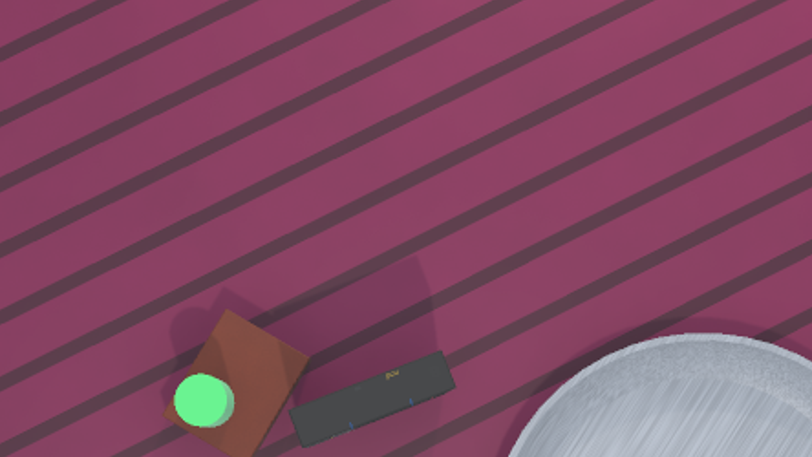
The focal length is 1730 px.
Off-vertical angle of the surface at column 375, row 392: 90 degrees
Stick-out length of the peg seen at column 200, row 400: 5cm
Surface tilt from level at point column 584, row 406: 28 degrees
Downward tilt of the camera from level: 83 degrees
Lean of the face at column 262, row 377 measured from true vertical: 90 degrees
